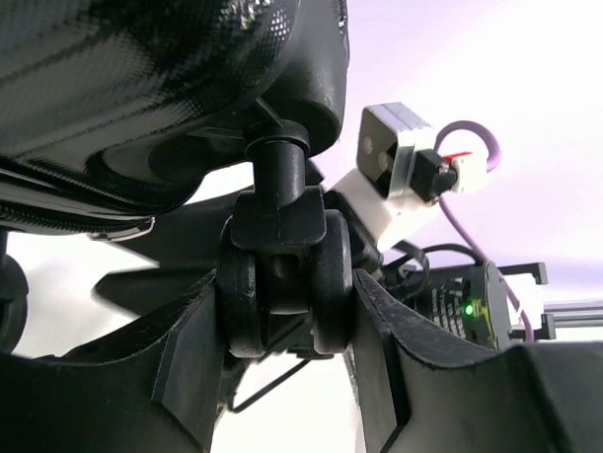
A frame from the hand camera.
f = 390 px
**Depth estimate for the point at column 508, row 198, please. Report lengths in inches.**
Around 24.2in.

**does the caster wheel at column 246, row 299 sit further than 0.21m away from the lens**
No.

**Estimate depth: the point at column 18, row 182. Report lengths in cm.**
Its depth is about 12.0cm.

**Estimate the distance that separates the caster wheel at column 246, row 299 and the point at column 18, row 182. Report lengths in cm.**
Just about 8.0cm.

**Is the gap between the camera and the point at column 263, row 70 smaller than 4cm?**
No.

